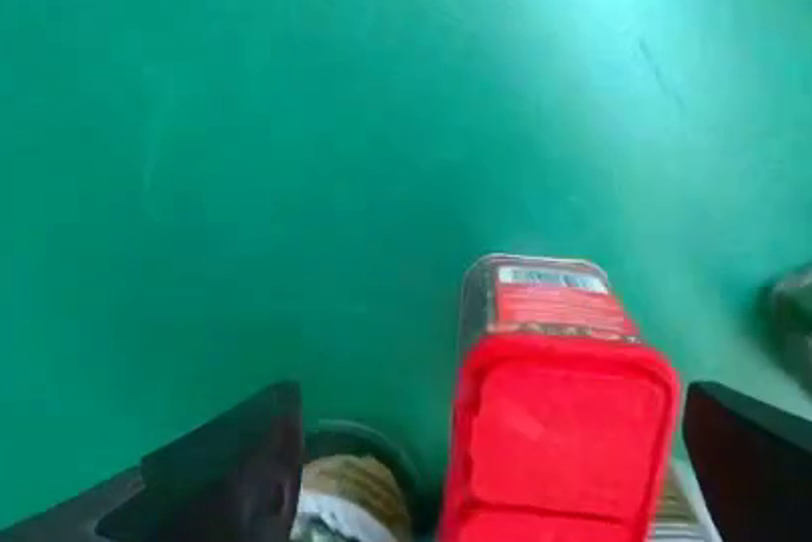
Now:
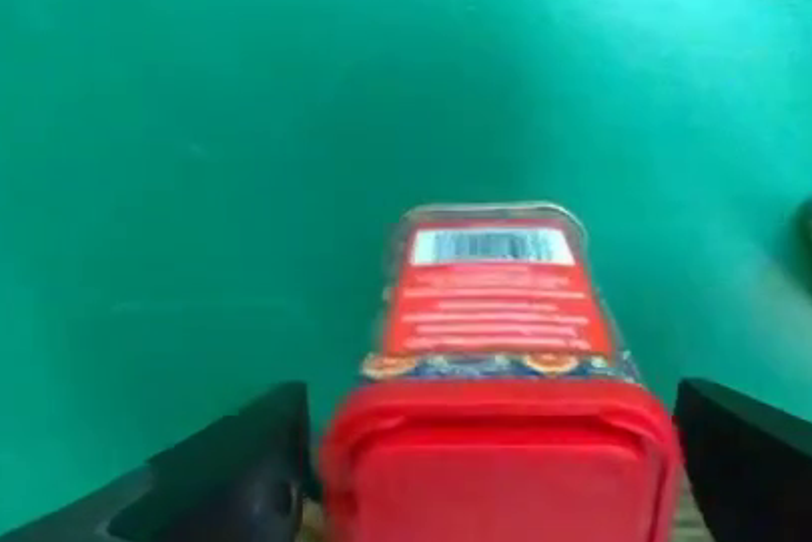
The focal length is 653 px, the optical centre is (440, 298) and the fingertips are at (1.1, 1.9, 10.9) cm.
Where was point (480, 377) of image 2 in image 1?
[563, 336]
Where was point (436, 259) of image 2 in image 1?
[515, 281]
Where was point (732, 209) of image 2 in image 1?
[712, 288]
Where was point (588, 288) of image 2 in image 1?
[619, 306]
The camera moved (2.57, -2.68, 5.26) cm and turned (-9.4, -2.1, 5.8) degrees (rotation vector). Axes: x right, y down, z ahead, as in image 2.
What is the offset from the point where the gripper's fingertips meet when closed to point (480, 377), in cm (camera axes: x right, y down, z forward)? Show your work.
In image 1: (563, 336)
Lens distortion: small
Without the rotation = (563, 336) rotated by (9.4, 2.1, -5.8) degrees = (587, 215)
Disparity in y = 215 - 377 = -162 px
Pixels from centre = 215 - 298 = -83 px
Depth = (focal length * move down - pixels from centre * move ahead) / disparity = (653 * (-2.68) - (-83) * 5.26) / (-162) = (-1750.04 - (-436.58)) / (-162) = -1313.46 / (-162) = 8.1 cm
Right of the camera = (x - centre x) * depth / focal length = (480 - 440) * 8.1 / 653 = 0.5 cm
Down from the camera = (y - centre y) * depth / focal length = (377 - 298) * 8.1 / 653 = 1.0 cm
Offset = (right, down, depth) - fingertips = (0.5, 1.0, 8.1) - (1.1, 1.9, 10.9) = (-0.6, -0.9, -2.8) cm
Is that point where the fingertips would close? no
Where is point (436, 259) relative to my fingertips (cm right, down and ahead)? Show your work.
In image 1: (515, 281)
Lens distortion: small
Without the rotation = (515, 281) rotated by (9.4, 2.1, -5.8) degrees = (533, 163)
Disparity in x = 533 - 436 = 97 px
Pixels from centre = 533 - 440 = 93 px
Depth = (focal length * move right - pixels from centre * move ahead) / disparity = (653 * 2.57 - 93 * 5.26) / 97 = (1678.21 - 489.18) / 97 = 1189.03 / 97 = 12.3 cm
Right of the camera = (x - centre x) * depth / focal length = (436 - 440) * 12.3 / 653 = -0.1 cm
Down from the camera = (y - centre y) * depth / focal length = (259 - 298) * 12.3 / 653 = -0.7 cm
Offset = (right, down, depth) - fingertips = (-0.1, -0.7, 12.3) - (1.1, 1.9, 10.9) = (-1.2, -2.6, 1.4) cm
Is that point where the fingertips would close? no
